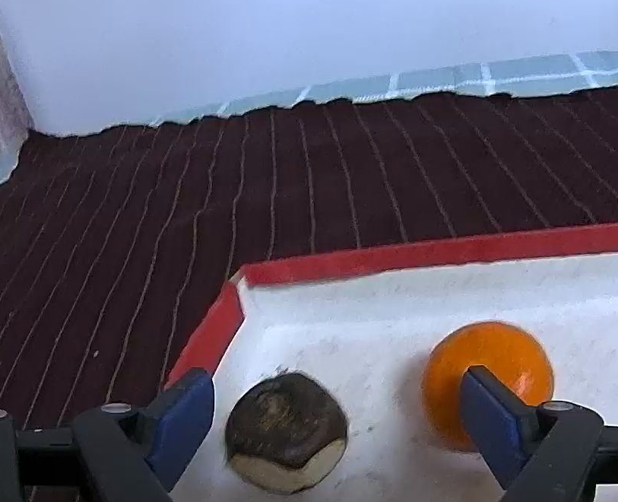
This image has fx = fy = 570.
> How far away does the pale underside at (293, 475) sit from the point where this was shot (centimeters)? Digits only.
17.3
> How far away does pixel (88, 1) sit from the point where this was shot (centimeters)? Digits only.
87.2
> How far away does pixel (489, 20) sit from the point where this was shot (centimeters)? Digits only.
71.0
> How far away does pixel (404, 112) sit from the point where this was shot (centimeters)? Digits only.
43.9
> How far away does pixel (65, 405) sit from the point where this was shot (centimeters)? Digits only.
24.5
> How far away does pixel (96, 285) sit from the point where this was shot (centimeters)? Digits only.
33.3
